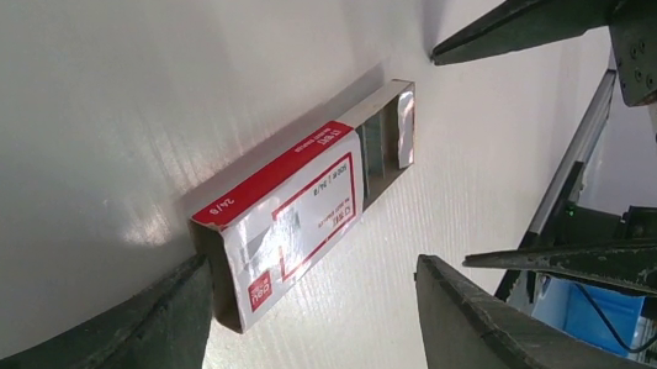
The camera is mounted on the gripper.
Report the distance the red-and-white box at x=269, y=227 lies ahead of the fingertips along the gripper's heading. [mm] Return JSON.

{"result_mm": 11}

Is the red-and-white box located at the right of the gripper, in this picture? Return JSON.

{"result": false}

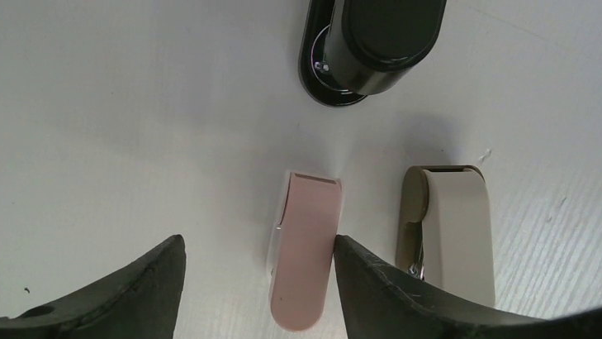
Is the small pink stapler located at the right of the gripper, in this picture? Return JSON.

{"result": true}

